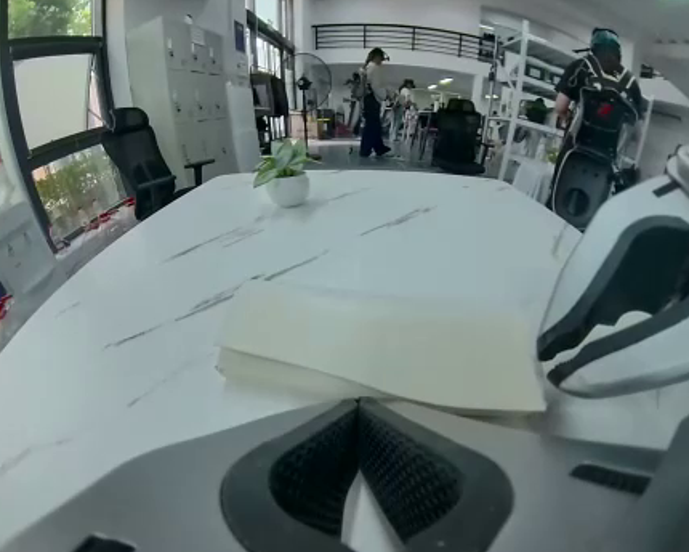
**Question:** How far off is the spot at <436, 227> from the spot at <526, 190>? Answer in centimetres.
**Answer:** 207.9 centimetres

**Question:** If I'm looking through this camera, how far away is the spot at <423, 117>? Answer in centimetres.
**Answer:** 314.8 centimetres

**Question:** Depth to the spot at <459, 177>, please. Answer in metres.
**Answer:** 0.495 metres

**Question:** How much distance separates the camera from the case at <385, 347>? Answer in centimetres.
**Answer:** 12.5 centimetres

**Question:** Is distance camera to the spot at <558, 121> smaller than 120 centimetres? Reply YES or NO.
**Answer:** NO

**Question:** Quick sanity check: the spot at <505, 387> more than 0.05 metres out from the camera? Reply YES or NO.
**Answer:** YES

